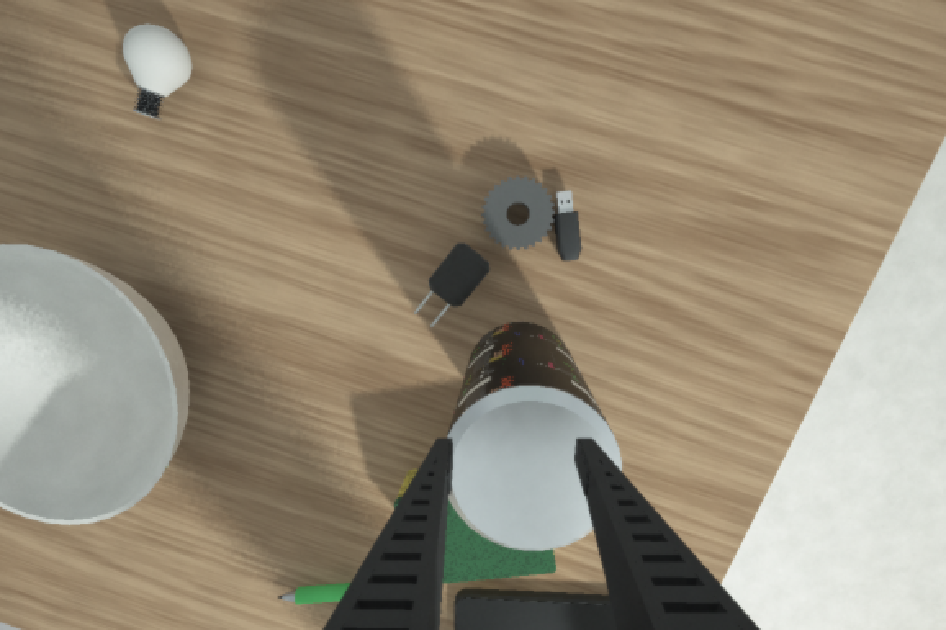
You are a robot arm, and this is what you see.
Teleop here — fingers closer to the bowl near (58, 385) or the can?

Go with the can.

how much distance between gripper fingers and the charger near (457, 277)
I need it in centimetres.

Approximately 13.2 cm.

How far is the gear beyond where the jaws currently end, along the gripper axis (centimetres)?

The gear: 14.0 cm.

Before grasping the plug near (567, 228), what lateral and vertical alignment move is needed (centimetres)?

3.9 cm right and 3.8 cm up, roughly.

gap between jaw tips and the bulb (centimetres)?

roughly 27.1 cm

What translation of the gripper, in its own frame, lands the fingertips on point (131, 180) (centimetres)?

23.0 cm left, 6.0 cm up and 17.3 cm forward to get there.

